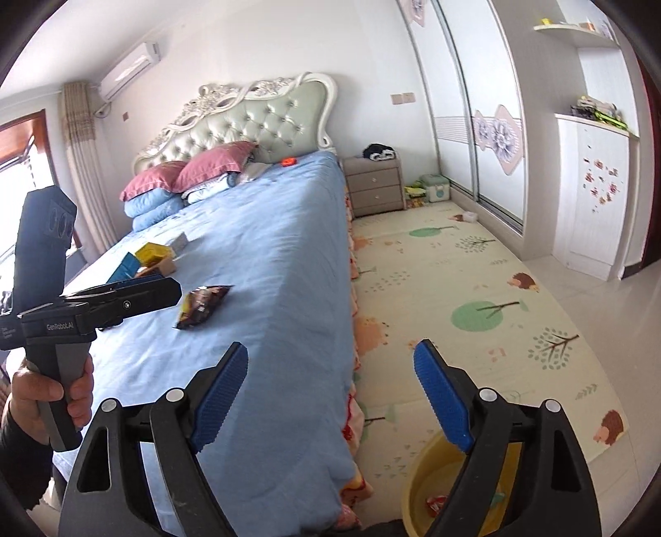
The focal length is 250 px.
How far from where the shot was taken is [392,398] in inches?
26.09

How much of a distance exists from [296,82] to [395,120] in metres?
0.870

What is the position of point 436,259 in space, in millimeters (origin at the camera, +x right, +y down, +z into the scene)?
(534, -92, 1191)

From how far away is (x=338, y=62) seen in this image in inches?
59.51

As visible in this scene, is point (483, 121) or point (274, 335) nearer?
point (274, 335)

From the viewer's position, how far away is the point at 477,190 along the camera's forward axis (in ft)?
4.595

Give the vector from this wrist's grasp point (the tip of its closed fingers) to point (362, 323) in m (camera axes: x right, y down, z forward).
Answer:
(0.126, 0.136, 0.824)

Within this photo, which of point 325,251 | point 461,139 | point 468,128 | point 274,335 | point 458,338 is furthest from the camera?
point 461,139

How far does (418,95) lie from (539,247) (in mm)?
1555

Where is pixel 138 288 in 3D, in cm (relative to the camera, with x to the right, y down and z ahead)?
(-11.6, 0.7, 12.2)

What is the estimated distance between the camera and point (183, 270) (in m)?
0.481

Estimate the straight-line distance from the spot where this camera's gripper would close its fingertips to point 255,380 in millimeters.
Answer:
126

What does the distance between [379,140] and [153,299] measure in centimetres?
216.5

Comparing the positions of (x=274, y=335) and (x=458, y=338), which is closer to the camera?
(x=274, y=335)

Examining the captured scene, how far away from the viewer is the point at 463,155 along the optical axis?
1.426 meters

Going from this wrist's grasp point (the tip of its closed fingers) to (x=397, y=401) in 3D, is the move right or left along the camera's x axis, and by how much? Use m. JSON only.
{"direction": "right", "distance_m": 0.195}

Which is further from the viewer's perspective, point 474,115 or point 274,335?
point 474,115

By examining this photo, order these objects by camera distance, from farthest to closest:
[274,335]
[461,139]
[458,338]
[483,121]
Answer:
[461,139] > [483,121] > [458,338] > [274,335]

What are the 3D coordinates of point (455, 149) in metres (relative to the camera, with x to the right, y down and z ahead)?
(0.919, -0.936, 1.519)

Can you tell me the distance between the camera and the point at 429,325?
85.6 cm

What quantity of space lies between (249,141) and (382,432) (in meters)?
2.044

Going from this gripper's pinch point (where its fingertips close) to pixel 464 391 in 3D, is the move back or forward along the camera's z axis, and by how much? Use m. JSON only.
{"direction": "back", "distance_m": 0.055}

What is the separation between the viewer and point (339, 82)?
1.617 meters

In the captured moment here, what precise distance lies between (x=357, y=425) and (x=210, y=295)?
41.9 centimetres

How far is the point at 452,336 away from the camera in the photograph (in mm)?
784

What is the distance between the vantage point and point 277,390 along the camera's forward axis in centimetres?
23.1

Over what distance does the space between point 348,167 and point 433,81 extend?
1.021 metres
